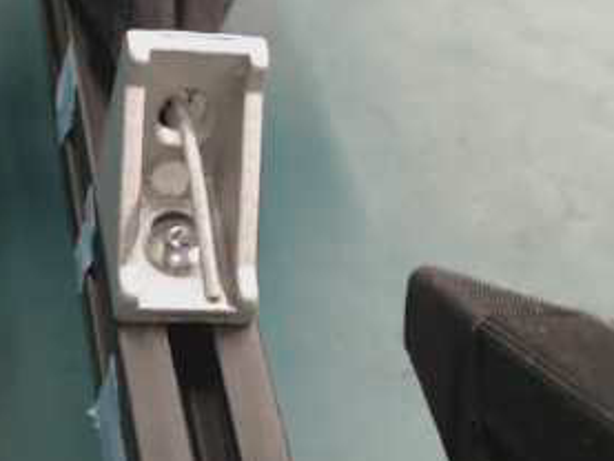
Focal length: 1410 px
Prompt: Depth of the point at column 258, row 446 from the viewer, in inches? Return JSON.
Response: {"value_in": 7.0}

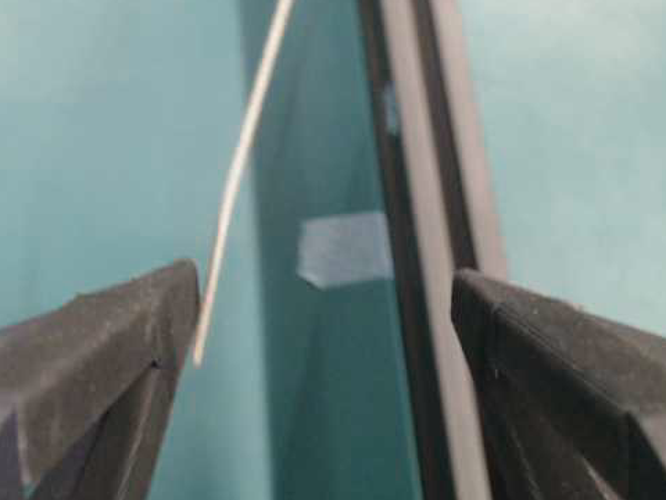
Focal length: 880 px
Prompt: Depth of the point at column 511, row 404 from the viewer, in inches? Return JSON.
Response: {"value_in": 5.2}

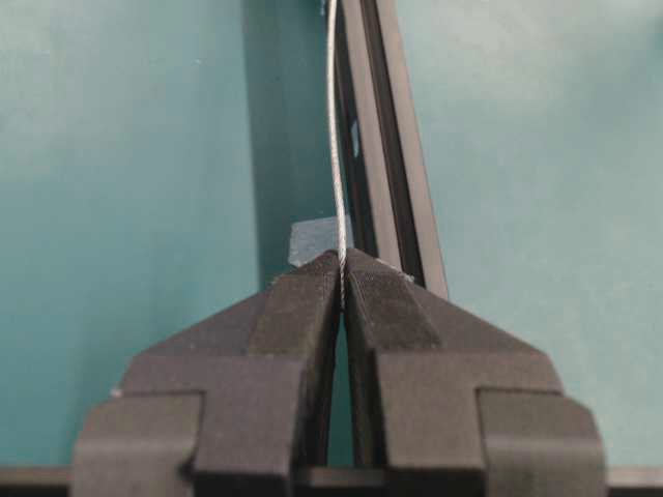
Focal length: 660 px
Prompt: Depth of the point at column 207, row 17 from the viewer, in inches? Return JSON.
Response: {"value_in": 9.9}

